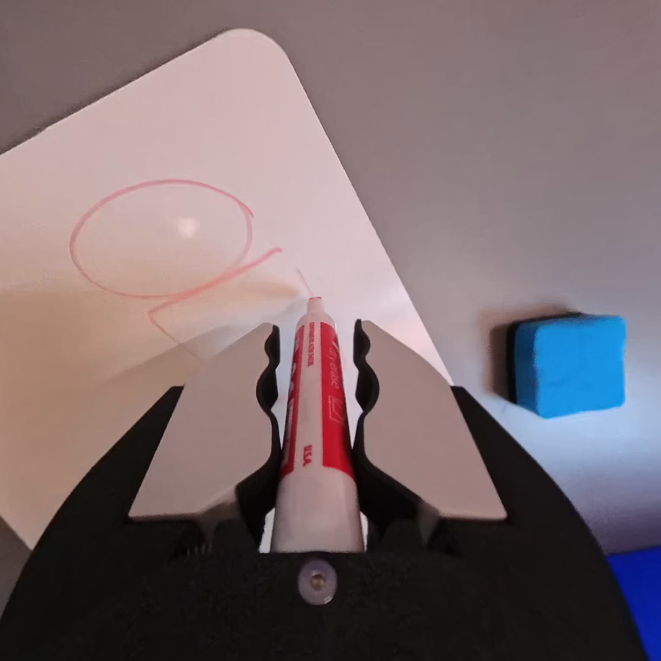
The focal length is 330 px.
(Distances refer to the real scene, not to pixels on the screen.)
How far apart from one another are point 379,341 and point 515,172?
5.24 inches

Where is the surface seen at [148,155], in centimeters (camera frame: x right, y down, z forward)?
(-8.3, -7.8, 15.1)

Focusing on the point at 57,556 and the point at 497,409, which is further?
the point at 497,409

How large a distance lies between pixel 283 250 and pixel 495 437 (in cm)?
12.4

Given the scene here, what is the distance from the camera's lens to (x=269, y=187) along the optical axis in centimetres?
16.1

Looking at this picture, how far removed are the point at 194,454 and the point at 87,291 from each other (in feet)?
0.41

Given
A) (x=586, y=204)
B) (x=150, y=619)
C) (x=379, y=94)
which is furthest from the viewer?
(x=586, y=204)

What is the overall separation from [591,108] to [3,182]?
28.4cm

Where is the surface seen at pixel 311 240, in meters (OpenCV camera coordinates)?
(-0.010, -0.044, 0.166)

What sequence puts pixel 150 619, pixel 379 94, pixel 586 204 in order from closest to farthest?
pixel 150 619 → pixel 379 94 → pixel 586 204

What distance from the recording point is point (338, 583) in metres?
0.05

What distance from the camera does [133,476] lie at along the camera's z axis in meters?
0.07

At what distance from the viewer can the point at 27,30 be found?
0.14m

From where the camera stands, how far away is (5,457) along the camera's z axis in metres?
0.15

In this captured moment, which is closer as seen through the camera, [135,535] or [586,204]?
[135,535]

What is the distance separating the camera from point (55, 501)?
0.511ft

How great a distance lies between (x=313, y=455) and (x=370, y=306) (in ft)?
0.37

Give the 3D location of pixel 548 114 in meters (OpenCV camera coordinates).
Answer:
(0.111, -0.109, 0.181)

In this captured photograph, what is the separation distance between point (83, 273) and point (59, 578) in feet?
0.46

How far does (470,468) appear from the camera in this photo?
7.0 cm

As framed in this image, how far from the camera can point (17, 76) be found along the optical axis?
0.464 ft

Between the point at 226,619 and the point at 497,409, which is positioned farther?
the point at 497,409

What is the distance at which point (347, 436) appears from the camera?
82mm
